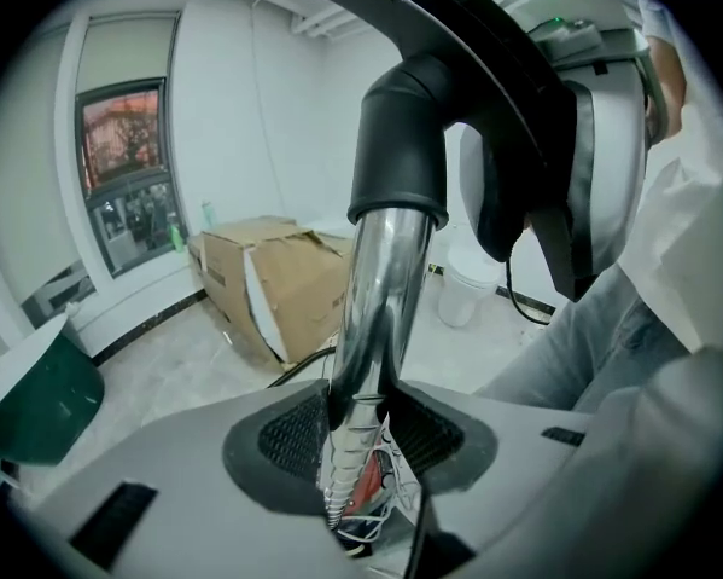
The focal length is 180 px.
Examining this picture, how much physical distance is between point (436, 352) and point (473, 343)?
0.28 m

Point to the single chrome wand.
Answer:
(373, 312)

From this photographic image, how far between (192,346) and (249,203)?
4.075 ft

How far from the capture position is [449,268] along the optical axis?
1011 millimetres

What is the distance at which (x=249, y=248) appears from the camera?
0.52 metres

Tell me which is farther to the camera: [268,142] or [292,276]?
[268,142]

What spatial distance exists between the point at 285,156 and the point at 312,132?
1.455 ft

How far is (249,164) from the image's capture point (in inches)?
48.61

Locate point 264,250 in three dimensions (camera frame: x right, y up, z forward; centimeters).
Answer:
(-32.7, 13.2, 56.6)

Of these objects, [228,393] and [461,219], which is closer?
[228,393]

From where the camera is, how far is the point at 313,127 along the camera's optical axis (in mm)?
1525

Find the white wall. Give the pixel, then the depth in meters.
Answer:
(272,131), 1.239 meters

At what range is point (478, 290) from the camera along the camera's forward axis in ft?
2.96

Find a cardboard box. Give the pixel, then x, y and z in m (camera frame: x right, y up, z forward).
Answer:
(272, 281), at (-0.319, 0.031, 0.608)

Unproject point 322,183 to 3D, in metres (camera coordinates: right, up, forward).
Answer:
(-0.446, 1.245, 1.925)

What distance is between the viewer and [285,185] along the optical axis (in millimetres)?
1589

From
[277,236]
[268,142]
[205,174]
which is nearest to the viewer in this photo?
[277,236]

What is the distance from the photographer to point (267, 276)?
0.59 metres

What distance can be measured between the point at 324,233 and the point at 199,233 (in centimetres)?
102.3

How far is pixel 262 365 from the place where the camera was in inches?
34.39
